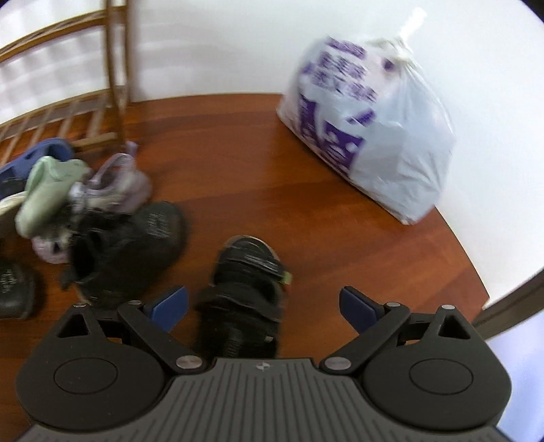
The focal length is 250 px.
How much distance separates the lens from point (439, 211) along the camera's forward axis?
45.7cm

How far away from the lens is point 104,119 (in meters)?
0.435

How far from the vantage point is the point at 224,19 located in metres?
0.407

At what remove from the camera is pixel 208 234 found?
1.058ft

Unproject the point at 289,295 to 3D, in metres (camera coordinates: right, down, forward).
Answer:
(0.030, 0.082, 0.292)

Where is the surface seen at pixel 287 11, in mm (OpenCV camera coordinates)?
(54, -503, 429)

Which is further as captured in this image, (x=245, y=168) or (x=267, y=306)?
(x=245, y=168)

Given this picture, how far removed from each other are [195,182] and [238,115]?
0.230 metres

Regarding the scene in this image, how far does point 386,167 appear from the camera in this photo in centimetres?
34.1

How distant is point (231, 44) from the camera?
466 mm

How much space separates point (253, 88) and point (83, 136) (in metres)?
0.431

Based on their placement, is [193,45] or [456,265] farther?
[193,45]

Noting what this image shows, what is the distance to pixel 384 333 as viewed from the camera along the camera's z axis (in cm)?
6.6

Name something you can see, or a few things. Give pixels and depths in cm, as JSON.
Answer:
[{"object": "red-brown floor", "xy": [258, 163], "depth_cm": 42.3}]

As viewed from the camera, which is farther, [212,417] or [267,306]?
[267,306]

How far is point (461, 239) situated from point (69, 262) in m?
0.639

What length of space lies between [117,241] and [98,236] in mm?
20

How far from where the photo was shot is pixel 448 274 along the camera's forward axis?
356mm
